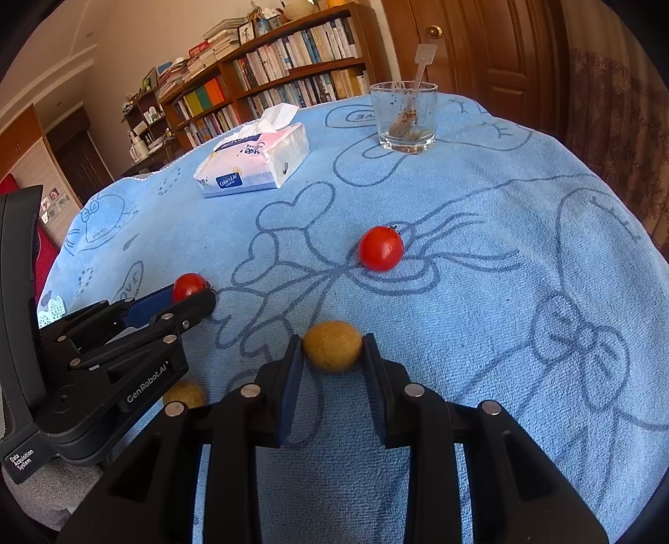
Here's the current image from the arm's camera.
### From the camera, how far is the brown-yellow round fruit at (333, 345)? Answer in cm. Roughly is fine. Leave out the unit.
11

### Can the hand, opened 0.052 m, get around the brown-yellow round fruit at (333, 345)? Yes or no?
Yes

